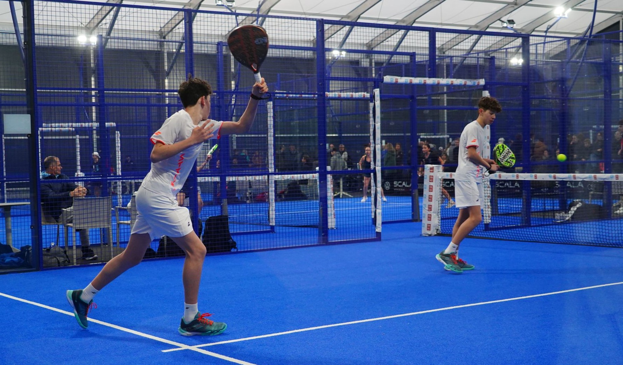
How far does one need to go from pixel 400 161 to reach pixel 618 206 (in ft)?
20.8

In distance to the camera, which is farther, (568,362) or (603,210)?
(603,210)

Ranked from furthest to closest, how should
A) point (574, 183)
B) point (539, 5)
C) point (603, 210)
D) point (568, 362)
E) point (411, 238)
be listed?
point (539, 5) → point (574, 183) → point (603, 210) → point (411, 238) → point (568, 362)

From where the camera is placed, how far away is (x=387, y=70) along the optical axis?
62.6 feet

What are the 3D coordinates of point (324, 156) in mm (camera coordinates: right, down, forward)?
(186, -382, 8617)

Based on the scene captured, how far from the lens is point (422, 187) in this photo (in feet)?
53.4

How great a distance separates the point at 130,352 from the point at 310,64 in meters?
15.8

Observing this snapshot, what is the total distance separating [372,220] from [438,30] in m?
3.44

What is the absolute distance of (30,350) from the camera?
158 inches

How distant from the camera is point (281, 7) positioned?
69.7 ft

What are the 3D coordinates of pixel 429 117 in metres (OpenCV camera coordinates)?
(3.90, -2.16, 19.58)

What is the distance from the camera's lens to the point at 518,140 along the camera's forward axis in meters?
11.0

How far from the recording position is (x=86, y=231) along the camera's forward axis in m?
7.66

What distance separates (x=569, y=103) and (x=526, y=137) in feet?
5.06

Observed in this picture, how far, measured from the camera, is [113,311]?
5070 mm

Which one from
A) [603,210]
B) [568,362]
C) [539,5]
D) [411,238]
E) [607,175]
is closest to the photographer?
[568,362]

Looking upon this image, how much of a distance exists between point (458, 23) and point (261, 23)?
1663cm

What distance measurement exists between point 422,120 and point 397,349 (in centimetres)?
1554

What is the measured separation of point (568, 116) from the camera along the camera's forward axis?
1121cm

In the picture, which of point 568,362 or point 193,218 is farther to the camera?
point 193,218

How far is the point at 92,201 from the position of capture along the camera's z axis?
24.4 ft

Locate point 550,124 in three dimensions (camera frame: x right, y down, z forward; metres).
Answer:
(5.11, -1.25, 12.62)

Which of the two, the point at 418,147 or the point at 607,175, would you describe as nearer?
the point at 607,175
